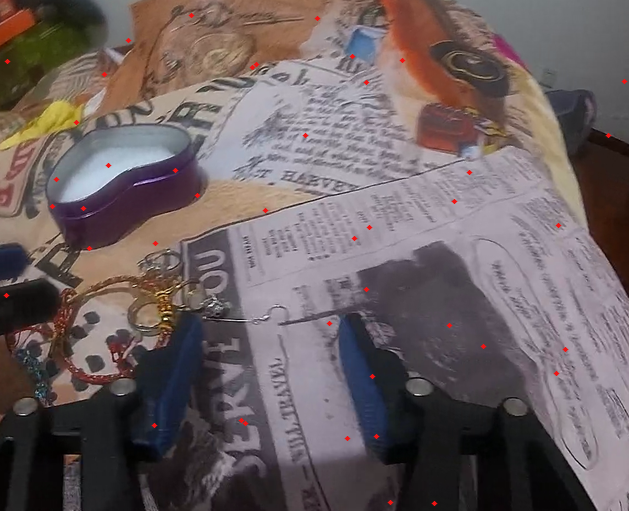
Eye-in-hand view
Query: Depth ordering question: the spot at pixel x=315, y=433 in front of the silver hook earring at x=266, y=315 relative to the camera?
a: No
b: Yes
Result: b
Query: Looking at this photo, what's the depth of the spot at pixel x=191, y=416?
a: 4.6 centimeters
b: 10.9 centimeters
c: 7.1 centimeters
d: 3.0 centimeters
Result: b
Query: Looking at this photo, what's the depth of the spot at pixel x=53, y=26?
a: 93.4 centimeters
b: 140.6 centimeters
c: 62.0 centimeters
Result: a
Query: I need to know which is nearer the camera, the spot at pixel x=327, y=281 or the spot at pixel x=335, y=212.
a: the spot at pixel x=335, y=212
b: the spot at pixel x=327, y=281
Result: b
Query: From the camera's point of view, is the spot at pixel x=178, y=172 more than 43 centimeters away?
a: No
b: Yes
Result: a
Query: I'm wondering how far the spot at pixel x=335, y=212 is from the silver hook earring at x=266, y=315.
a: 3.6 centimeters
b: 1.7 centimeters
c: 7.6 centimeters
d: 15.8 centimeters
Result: c
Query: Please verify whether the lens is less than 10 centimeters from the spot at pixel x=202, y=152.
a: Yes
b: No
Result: b
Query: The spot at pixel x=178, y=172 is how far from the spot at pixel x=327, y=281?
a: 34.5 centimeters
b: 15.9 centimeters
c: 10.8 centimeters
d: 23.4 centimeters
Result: c
